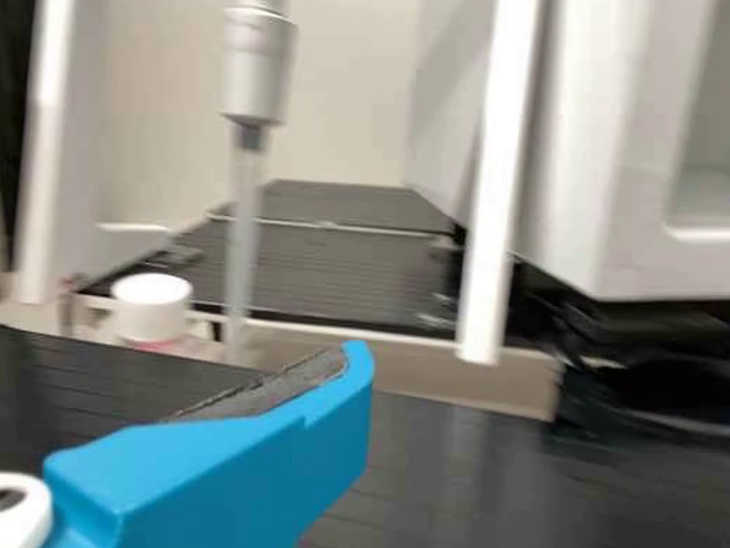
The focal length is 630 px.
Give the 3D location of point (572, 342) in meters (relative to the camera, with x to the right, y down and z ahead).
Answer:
(0.114, 0.038, 0.352)

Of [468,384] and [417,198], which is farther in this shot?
[417,198]

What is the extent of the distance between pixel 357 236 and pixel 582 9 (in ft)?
1.080

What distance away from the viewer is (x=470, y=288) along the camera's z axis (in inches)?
13.11

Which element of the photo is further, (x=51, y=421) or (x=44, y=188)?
(x=44, y=188)

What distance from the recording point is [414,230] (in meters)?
0.640

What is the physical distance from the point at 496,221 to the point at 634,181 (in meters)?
0.069

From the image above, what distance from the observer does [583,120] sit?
12.23 inches

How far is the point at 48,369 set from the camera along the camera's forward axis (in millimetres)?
330

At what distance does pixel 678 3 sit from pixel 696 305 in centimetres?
14.7

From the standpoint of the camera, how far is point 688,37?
10.91 inches

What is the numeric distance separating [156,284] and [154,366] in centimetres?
5.4

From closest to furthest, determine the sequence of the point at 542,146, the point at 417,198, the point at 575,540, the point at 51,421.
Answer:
the point at 575,540 < the point at 51,421 < the point at 542,146 < the point at 417,198

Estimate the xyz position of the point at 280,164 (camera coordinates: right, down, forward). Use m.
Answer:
(-0.131, -0.169, 0.978)

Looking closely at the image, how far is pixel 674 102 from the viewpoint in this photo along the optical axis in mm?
285

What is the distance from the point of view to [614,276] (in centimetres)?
30.3

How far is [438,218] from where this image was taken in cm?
69.4

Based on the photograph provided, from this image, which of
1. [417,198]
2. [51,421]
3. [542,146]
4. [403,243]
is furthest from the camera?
[417,198]

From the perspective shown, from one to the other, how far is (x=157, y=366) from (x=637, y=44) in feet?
0.909

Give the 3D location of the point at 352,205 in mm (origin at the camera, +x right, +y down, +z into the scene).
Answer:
(-15, -82, 757)

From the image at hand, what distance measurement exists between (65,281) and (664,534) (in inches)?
14.34

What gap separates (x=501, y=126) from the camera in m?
0.332

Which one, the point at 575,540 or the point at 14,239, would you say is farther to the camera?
the point at 14,239
